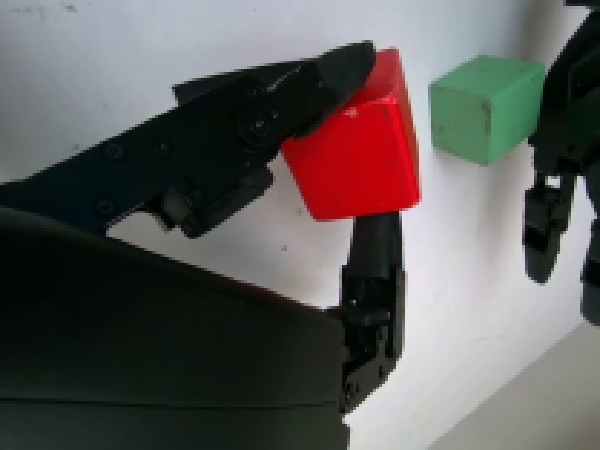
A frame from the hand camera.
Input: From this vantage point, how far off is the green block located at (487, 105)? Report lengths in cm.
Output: 21.2 cm.
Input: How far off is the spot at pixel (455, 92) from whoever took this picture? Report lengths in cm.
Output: 22.7 cm.
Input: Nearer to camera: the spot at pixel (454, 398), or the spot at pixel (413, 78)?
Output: The spot at pixel (413, 78).
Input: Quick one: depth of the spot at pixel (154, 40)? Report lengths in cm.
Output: 15.3 cm.
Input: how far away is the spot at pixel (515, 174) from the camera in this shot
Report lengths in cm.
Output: 35.5 cm.
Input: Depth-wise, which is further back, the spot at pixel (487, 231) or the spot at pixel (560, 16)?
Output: The spot at pixel (487, 231).
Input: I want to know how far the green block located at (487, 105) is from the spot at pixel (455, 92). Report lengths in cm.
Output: 2.3 cm.
